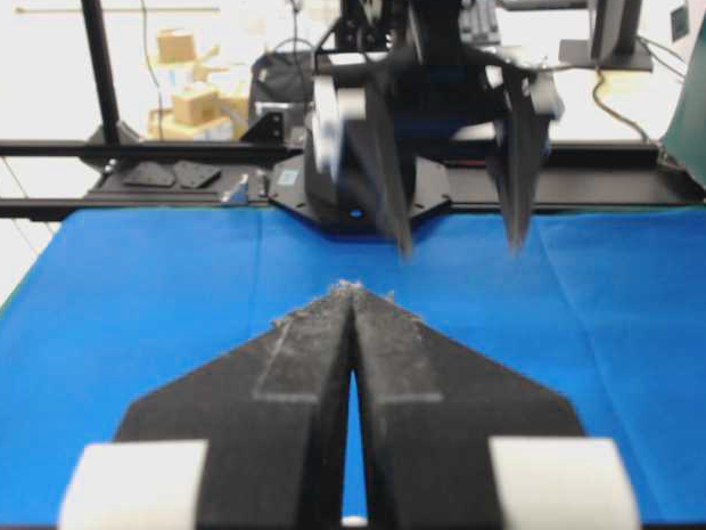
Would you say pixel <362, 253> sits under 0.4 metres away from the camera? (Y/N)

N

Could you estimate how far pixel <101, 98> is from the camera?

89 centimetres

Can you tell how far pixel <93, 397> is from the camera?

54 centimetres

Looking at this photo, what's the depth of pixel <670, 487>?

48 centimetres

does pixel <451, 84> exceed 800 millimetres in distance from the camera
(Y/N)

N

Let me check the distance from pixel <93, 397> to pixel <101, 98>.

48 centimetres

